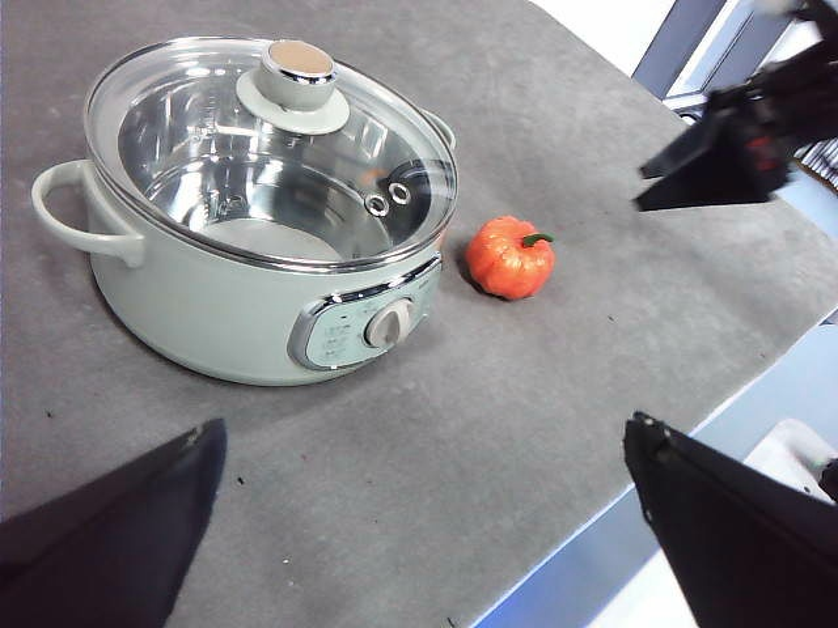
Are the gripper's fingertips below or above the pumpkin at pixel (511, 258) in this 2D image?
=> The gripper's fingertips appear below the pumpkin at pixel (511, 258) in the 2D image.
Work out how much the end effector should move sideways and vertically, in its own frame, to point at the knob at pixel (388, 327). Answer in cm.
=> Shift 3 cm left and 7 cm down.
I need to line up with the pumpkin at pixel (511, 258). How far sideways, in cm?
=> Should be 8 cm right.
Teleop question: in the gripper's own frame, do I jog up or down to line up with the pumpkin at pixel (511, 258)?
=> It's down in the gripper's frame.
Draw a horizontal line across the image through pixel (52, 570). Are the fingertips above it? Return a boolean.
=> True.
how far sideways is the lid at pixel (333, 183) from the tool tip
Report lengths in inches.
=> Maybe 3 in left.
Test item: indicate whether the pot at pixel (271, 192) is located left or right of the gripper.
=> left
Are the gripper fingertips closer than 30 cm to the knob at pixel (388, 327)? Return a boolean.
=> True
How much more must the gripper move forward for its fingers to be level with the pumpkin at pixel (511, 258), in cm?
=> Something like 41 cm.
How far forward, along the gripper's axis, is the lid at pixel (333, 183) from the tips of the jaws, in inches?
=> 15 in ahead.
